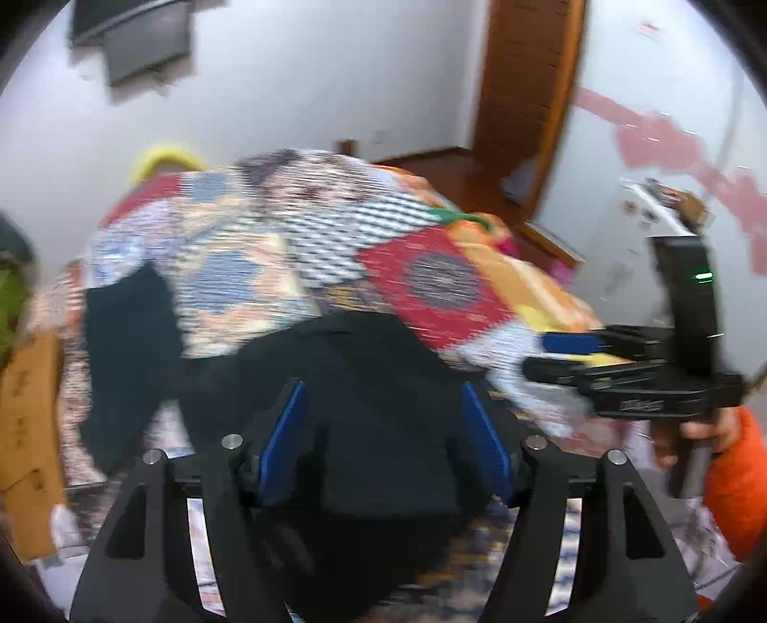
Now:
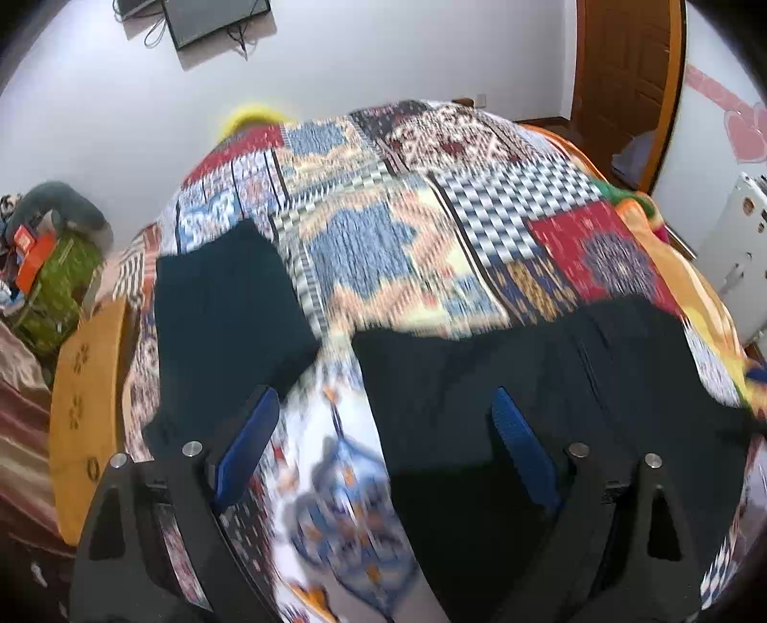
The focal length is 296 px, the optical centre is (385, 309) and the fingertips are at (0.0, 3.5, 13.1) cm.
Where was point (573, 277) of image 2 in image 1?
[389, 291]
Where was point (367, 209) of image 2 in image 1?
[229, 251]
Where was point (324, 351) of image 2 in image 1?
[189, 355]
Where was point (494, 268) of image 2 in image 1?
[321, 289]
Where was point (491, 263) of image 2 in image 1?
[319, 286]
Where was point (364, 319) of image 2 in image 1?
[215, 332]
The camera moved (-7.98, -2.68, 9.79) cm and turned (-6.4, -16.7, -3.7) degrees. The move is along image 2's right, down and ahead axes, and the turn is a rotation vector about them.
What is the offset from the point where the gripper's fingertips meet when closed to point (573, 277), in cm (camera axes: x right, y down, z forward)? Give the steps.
Match in image 1: (389, 291)
Lens distortion: too large to triangulate
Depth ≈ 27.0 cm
Right of the camera ≈ 20.1 cm
Down from the camera ≈ -3.5 cm
From the fingertips = (right, down, depth) - fingertips = (20.1, -3.5, 27.0) - (0.0, 3.5, 13.1) = (20.1, -7.0, 13.9) cm
Between the fingers? no
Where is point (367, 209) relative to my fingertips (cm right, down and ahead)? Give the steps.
Match in image 1: (229, 251)
Lens distortion: too large to triangulate
Depth ≈ 31.0 cm
Right of the camera ≈ -2.0 cm
Down from the camera ≈ -11.0 cm
From the fingertips = (right, down, depth) - fingertips = (-2.0, -11.0, 31.0) - (0.0, 3.5, 13.1) = (-2.0, -14.5, 17.9) cm
Between the fingers? no
